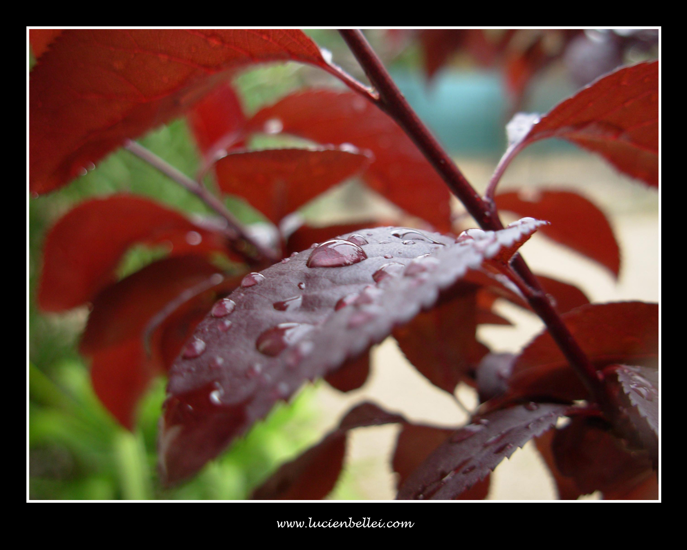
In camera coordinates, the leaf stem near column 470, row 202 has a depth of 3.6 in.
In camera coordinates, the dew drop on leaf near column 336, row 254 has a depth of 2.9 in.
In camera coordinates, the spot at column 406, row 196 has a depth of 4.9 in.
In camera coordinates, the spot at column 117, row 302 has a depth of 5.0 in.
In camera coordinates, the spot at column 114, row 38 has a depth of 3.5 in.
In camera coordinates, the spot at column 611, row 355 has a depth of 3.9 in.
